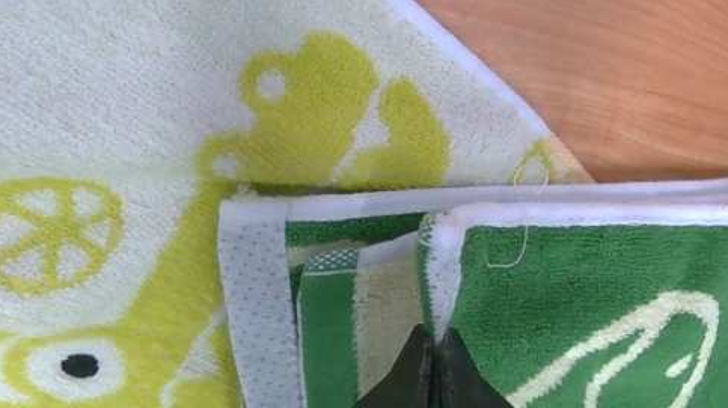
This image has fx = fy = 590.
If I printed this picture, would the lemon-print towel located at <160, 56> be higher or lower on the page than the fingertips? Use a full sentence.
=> The lemon-print towel located at <160, 56> is higher in the picture.
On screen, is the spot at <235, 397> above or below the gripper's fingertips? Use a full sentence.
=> The spot at <235, 397> appears below the gripper's fingertips in the picture.
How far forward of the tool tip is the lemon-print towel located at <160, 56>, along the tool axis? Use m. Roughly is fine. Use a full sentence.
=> To be level with the lemon-print towel located at <160, 56>, the gripper must still advance 0.03 metres.
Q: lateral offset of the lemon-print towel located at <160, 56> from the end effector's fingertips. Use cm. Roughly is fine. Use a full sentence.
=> Relative to the jaws, the side-to-side position of the lemon-print towel located at <160, 56> is 6 centimetres left.
